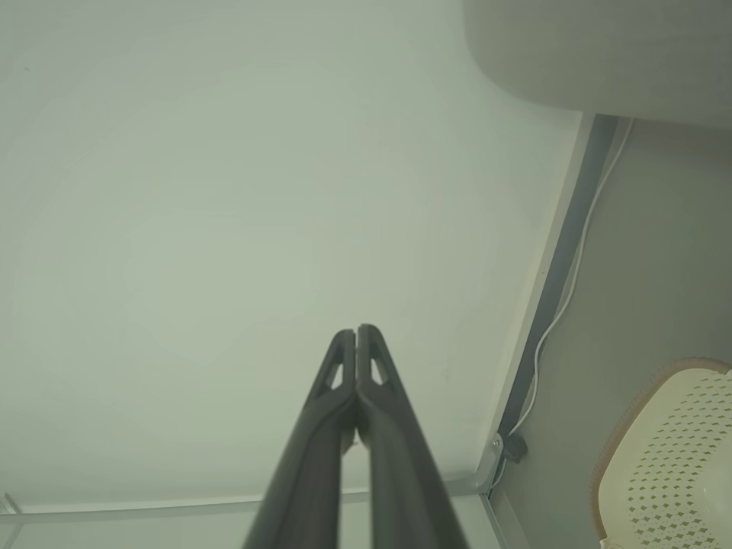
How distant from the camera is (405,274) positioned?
2.401 ft

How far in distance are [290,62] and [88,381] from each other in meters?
0.69

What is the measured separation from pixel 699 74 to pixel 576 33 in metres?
0.09

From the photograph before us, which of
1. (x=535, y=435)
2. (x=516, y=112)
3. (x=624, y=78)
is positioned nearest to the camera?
(x=624, y=78)

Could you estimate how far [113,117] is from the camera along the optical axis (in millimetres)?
530

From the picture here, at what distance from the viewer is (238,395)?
2.598 ft

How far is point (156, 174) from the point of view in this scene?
0.57 meters

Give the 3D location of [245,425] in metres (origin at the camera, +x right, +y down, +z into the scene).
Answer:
(-0.278, 0.346, 0.833)

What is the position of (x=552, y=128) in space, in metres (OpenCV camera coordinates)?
(0.311, -0.245, 0.657)

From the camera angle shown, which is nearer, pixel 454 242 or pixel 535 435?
pixel 454 242

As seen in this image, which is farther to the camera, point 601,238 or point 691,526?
point 601,238

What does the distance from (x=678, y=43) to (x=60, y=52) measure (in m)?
0.65

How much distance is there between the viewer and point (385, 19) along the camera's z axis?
54.8cm

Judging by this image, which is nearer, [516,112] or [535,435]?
[516,112]

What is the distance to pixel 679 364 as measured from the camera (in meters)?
0.37

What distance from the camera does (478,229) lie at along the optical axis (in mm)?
715

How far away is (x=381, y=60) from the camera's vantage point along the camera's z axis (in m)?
0.57

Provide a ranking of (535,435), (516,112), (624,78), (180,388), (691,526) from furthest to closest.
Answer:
(535,435)
(180,388)
(516,112)
(691,526)
(624,78)

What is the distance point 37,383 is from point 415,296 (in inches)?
29.87

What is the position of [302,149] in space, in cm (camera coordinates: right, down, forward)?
(-10.2, -19.5, 60.5)

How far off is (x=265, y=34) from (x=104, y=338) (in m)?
0.58

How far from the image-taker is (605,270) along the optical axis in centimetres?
67.8

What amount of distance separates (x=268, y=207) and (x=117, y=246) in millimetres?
256
